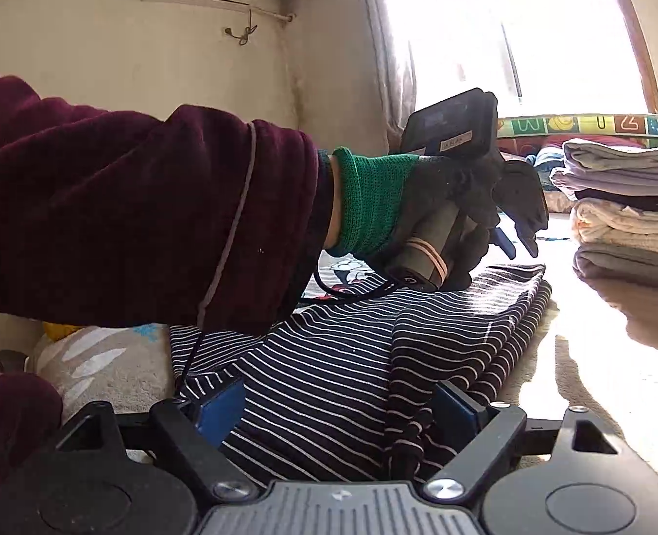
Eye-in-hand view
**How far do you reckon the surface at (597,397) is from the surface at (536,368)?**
61 millimeters

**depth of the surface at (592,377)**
209 millimeters

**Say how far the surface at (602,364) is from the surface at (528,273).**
180 millimeters

